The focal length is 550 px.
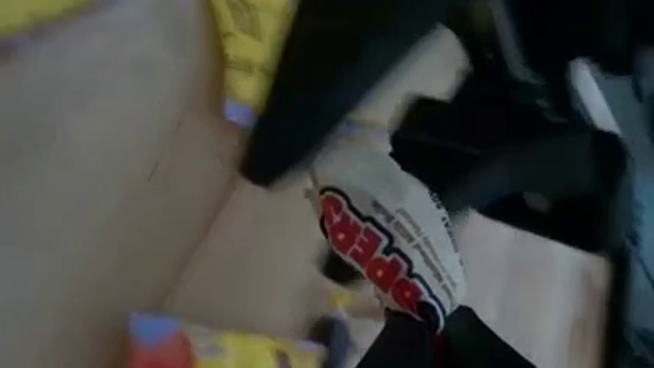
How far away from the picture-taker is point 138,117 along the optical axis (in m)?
0.216

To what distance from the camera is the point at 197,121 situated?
0.235m

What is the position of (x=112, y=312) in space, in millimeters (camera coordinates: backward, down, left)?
(-191, 45, 73)

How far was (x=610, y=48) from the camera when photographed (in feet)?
0.484

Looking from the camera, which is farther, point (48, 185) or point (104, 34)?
point (104, 34)

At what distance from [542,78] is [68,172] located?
0.509ft

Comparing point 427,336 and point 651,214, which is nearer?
point 427,336

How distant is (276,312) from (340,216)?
14.4 cm

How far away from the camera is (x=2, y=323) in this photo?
0.167m

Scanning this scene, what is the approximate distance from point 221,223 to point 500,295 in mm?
229

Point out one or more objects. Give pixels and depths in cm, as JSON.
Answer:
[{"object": "pale stick-shaped candy", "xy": [386, 250], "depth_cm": 10.2}]

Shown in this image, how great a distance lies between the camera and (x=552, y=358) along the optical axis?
0.412 meters

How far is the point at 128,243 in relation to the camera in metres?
0.201

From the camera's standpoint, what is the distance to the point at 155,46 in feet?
0.754

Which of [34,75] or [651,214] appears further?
[651,214]

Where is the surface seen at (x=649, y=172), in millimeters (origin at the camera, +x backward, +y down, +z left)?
(-3651, -83, -2215)

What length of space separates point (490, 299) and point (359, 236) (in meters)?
0.290

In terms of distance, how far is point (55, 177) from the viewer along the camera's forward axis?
0.621 feet
